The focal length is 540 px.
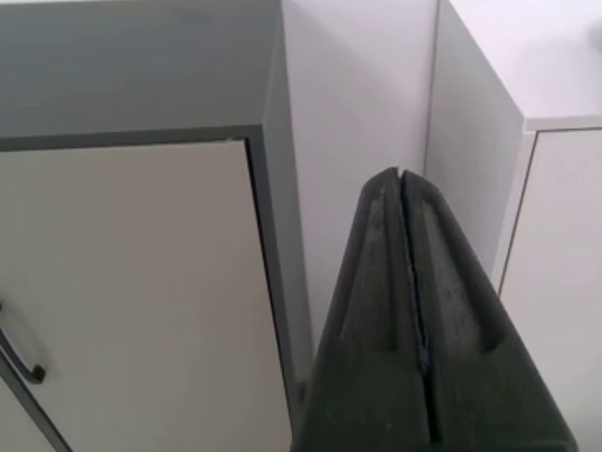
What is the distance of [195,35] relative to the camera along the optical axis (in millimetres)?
499

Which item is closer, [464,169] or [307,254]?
[464,169]

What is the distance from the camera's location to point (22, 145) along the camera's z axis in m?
0.386

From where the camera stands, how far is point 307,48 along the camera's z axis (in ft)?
2.078

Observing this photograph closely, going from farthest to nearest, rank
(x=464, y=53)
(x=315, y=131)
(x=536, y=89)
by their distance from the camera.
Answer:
(x=315, y=131) → (x=464, y=53) → (x=536, y=89)

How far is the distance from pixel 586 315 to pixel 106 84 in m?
0.485

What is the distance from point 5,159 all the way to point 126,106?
8.8cm

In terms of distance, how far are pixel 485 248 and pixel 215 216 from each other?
241mm

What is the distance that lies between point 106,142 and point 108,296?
154mm

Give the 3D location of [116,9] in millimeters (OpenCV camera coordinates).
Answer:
(-187, -222, 562)

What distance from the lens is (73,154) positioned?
386 mm

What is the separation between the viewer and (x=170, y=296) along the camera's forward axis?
479 mm

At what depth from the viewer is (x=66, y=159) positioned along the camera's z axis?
1.278 ft

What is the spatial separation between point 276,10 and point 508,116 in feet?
0.885

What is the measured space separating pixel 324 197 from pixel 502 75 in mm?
390

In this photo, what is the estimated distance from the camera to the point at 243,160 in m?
0.389

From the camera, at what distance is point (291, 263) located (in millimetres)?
564

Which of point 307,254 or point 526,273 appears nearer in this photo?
point 526,273

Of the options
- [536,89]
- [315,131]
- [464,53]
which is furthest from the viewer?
[315,131]

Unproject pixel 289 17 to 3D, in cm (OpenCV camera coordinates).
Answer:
(-1.3, -23.7, 60.8)

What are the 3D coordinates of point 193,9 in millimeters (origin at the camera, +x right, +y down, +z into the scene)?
(-108, -221, 553)

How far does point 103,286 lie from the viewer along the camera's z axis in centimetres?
47.1

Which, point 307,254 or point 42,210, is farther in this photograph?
point 307,254
